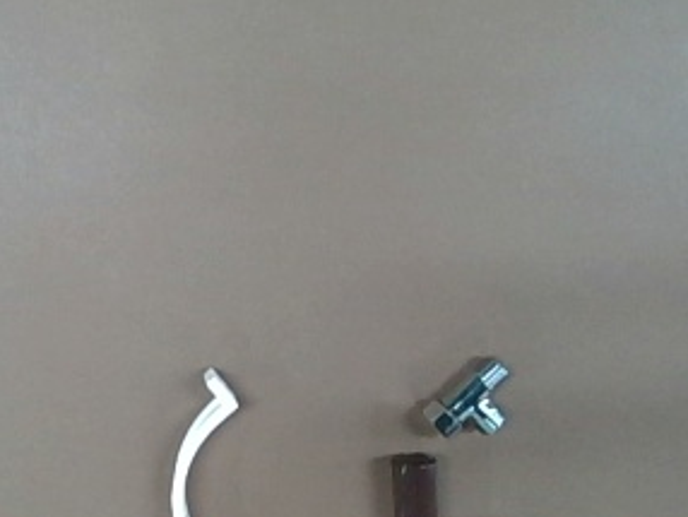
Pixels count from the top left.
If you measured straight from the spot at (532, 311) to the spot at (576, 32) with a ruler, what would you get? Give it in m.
0.177 meters
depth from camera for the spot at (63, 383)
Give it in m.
0.591 meters
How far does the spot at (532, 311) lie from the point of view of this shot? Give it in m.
0.625 meters
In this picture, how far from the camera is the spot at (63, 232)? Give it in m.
0.584 meters
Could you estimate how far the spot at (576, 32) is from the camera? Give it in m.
0.614 meters
